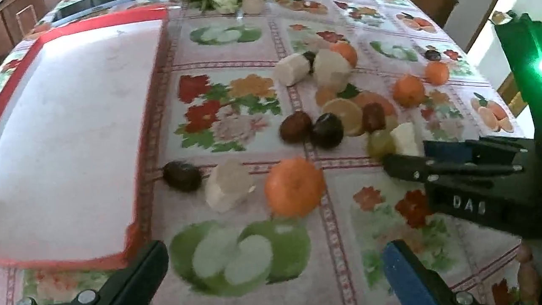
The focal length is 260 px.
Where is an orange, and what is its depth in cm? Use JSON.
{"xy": [293, 187], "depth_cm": 14.7}
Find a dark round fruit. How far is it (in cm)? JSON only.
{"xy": [181, 175], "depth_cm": 15.8}
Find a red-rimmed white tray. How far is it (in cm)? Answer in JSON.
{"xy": [55, 173], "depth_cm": 15.0}
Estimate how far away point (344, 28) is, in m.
0.338
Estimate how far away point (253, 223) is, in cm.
16.2
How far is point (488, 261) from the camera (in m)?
0.161
